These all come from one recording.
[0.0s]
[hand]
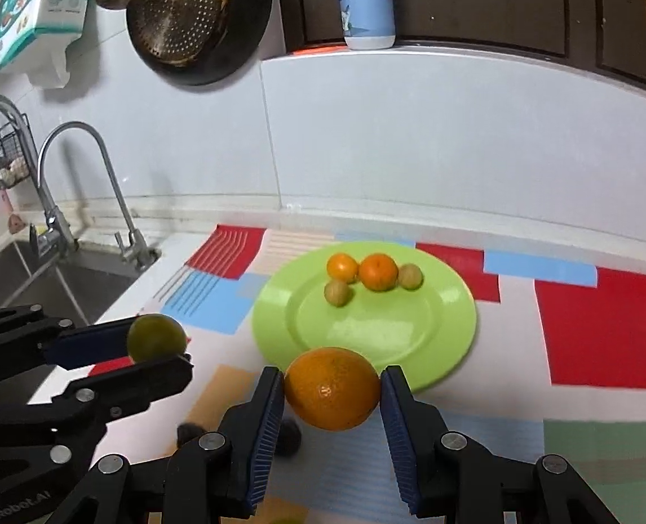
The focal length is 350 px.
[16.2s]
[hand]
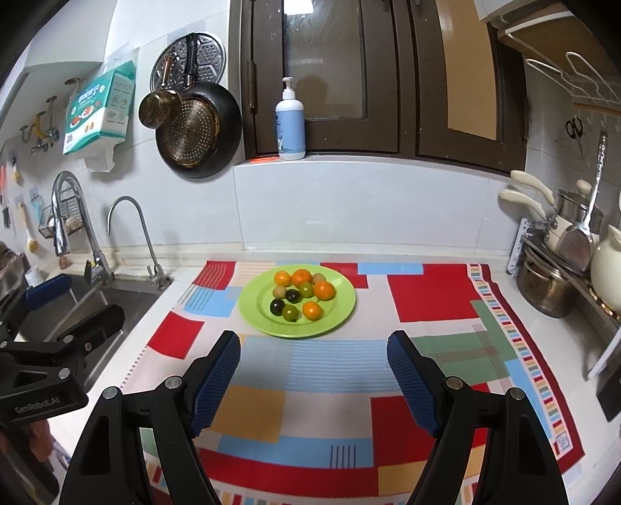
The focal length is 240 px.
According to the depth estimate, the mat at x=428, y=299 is 440 millimetres from the camera.
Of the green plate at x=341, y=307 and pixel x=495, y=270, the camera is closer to the green plate at x=341, y=307.
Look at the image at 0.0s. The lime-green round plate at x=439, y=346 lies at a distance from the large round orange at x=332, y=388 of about 209 millimetres.
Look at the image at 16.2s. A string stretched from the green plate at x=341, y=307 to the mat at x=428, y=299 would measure 183 millimetres.
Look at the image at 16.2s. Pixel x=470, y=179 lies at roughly 440 millimetres from the camera.
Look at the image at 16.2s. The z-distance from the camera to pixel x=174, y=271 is 584 millimetres.
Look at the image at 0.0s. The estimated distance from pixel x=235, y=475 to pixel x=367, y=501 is 179 millimetres.
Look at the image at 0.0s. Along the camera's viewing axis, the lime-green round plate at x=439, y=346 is 285 millimetres out.
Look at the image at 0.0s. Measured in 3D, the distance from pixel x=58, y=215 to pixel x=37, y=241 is 85 millimetres.
